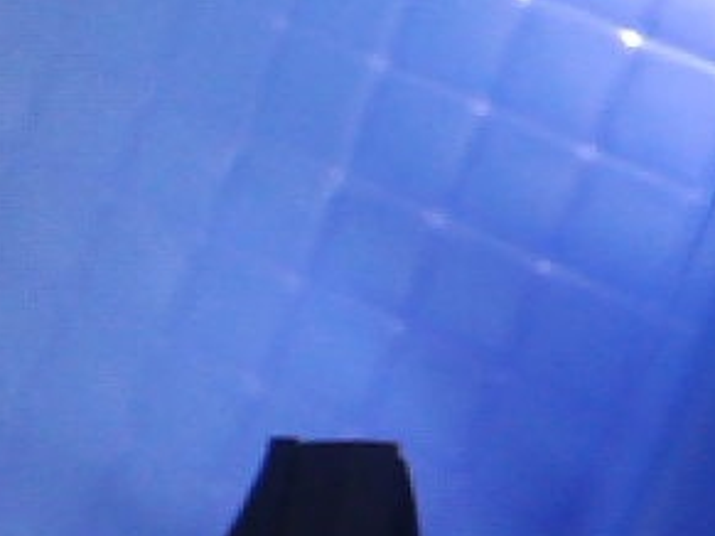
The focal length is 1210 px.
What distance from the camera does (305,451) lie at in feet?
0.36

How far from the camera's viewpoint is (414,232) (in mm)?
230

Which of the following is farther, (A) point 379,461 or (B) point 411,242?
(B) point 411,242

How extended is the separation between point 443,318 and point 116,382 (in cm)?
6.6

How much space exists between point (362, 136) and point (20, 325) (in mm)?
80

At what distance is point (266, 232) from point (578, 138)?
6.2cm

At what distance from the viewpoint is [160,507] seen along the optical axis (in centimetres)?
24.9

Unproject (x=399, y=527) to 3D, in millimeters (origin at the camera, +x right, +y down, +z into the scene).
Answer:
(4, 21, 100)

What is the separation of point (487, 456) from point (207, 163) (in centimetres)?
7.8

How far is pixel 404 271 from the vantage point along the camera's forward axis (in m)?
0.23

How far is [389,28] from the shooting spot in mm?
228

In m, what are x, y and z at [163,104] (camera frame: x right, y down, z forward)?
(-0.037, -0.032, 0.239)

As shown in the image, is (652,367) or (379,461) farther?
(652,367)

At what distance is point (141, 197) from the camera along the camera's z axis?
24.3 centimetres

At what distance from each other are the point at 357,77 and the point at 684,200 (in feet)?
0.21

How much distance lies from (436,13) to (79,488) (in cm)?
11.6

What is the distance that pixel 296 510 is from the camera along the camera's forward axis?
0.10m

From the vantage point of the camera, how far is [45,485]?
253 mm

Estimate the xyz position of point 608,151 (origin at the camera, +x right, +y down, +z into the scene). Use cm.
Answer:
(4.6, -2.2, 22.0)

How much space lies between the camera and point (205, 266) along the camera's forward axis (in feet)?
0.79
